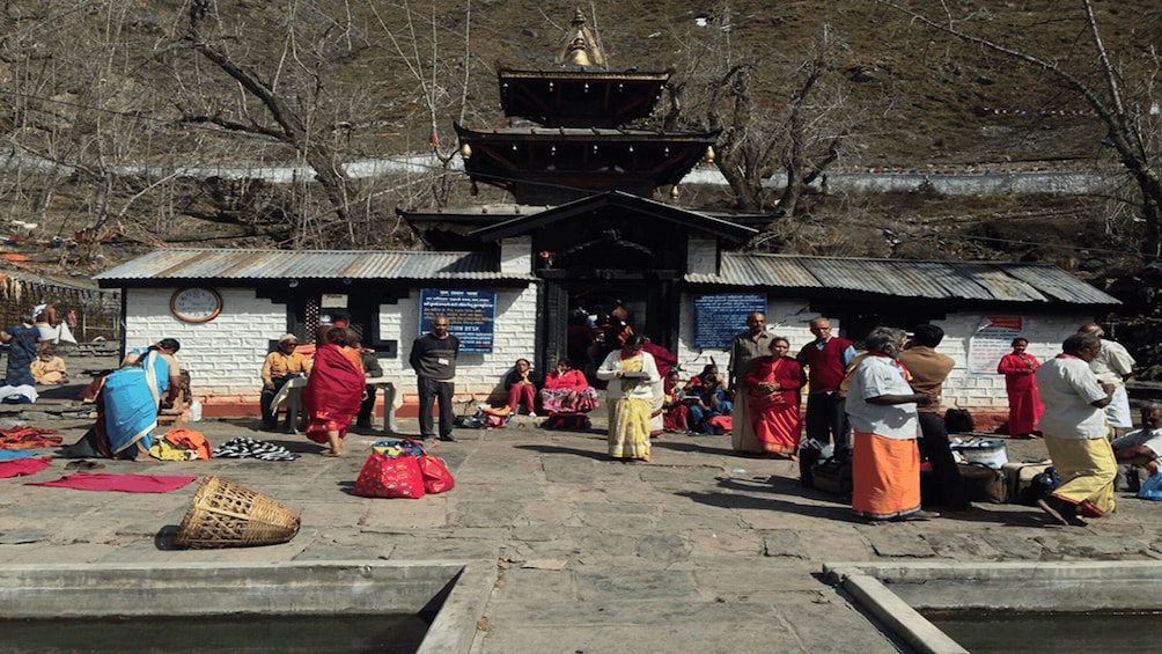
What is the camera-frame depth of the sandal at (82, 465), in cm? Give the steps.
Edges: (64, 468), (105, 466)
Actual size parallel to the image plane ≈ 40.4 cm
Size in pixels = sqrt((105 - 64)^2 + (468 - 466)^2) = 41 px
Focal length ≈ 870 px
Depth = focal length * actual size / size in pixels = 870 * 40.4 / 41 = 857.3 cm
